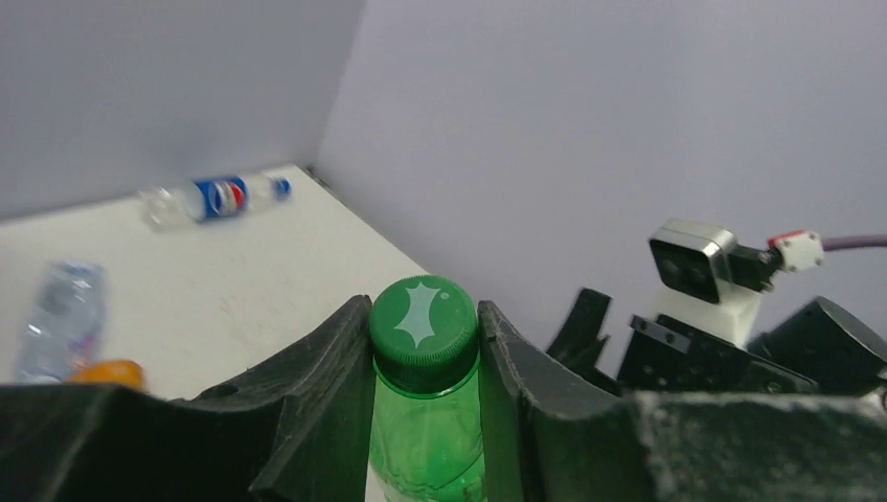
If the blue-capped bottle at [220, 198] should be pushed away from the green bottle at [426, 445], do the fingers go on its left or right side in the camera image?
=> right
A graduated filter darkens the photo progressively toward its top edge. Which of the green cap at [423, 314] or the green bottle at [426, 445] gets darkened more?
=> the green cap
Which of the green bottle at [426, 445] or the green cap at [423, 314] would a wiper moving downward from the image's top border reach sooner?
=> the green cap
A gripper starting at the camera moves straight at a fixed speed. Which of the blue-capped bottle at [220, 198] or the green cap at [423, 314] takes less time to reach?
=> the green cap
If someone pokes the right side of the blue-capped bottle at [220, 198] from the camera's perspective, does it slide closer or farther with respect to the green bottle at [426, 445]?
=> farther
